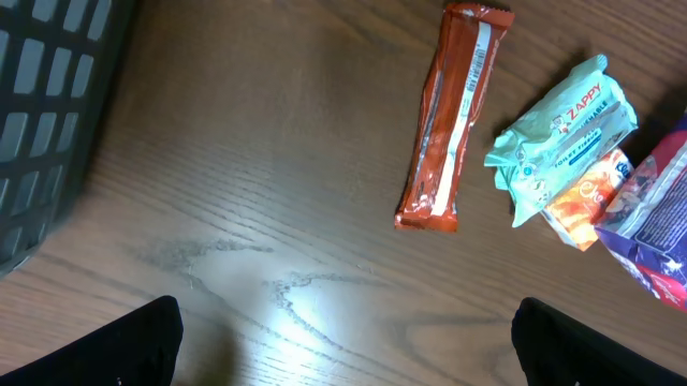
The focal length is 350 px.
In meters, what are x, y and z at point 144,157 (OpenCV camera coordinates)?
(-0.157, -0.029, 0.269)

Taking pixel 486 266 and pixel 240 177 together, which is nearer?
pixel 240 177

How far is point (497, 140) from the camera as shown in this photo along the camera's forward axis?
26.9 centimetres

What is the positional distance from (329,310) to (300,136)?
15.2cm

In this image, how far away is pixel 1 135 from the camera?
162 millimetres

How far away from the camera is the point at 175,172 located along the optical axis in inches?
10.75

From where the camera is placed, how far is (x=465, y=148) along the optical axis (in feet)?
0.875

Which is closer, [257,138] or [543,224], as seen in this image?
[257,138]

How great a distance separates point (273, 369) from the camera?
1.022ft

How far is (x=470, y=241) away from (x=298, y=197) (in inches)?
6.03

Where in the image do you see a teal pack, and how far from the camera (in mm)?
[564, 134], 255 mm

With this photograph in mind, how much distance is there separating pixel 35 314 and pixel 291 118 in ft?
0.875

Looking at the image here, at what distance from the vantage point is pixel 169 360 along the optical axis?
0.305 feet

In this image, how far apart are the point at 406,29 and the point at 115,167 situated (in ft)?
0.819

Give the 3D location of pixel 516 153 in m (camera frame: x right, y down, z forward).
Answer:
(0.129, -0.030, 0.262)

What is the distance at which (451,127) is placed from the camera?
258 mm

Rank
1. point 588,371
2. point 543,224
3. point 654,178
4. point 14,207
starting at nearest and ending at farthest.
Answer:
1. point 588,371
2. point 14,207
3. point 654,178
4. point 543,224

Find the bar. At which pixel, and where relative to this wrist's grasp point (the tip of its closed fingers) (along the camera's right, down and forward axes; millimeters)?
(450, 118), offset (78, -90, 162)

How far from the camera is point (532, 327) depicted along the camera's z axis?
3.37 inches
